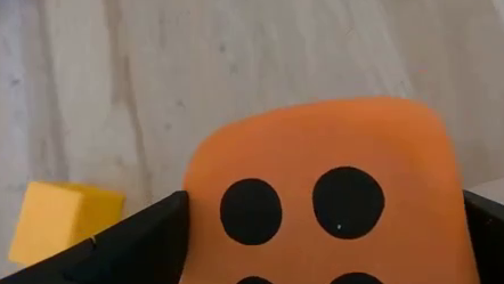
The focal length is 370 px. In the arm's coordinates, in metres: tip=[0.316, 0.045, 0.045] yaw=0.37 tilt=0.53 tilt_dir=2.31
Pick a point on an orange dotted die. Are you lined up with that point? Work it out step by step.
Orange dotted die: at (331, 260)
Where the gripper would land: (318, 204)
Gap right in the image ≈ 0.006 m
Gap up in the image ≈ -0.012 m
Image right, in the arm's axes = (cos(yaw), sin(yaw)) = (cos(0.37), sin(0.37)) = (0.932, 0.362)
Image up, in the arm's axes = (-sin(yaw), cos(yaw)) = (-0.362, 0.932)
Move = gap right × image right + gap up × image up = 0.006 × (0.932, 0.362) + (-0.012) × (-0.362, 0.932) = (0.010, -0.009) m
Target = tip + move = (0.316, 0.045) + (0.010, -0.009) = (0.326, 0.036) m
Length of the move = √(0.010² + (-0.009)²) = 0.013 m
Lined up (within 0.02 m)? 0.013 < 0.02, so yes
